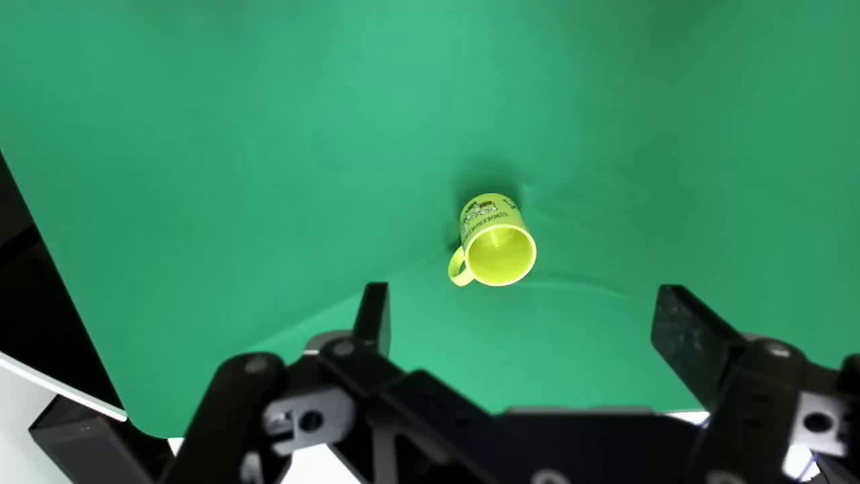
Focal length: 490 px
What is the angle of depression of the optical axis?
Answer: About 61 degrees
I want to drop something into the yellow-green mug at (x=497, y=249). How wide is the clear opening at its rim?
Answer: About 8 cm
